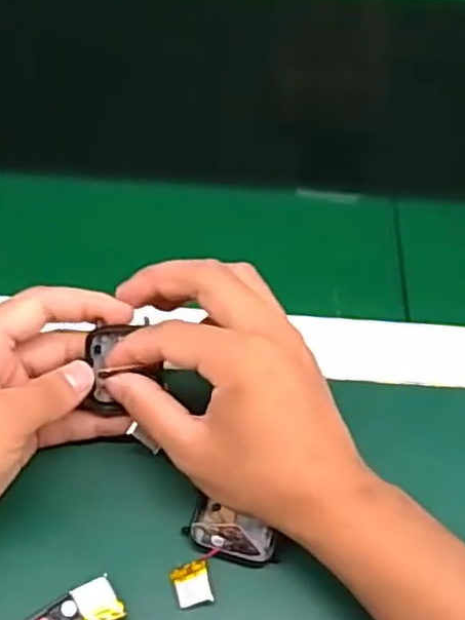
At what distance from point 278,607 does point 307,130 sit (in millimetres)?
905

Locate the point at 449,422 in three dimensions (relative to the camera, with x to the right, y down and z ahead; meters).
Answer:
(0.120, 0.065, 0.393)

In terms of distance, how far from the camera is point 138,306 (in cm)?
34.4

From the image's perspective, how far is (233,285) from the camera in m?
0.320

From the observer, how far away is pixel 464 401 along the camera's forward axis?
401 mm

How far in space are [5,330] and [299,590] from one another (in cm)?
18.6

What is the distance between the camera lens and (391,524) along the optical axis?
287 mm

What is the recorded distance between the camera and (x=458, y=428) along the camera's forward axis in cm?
39.2

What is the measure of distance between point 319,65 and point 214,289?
840 mm

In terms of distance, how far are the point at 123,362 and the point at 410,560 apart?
0.156 meters

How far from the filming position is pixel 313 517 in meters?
0.288

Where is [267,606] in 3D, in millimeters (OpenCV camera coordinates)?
(18, 143, 318)

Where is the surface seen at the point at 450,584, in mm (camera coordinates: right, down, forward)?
(89, 111, 271)

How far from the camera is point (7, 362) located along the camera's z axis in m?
0.321

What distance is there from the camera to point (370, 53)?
3.535 ft

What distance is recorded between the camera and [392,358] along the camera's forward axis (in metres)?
0.406
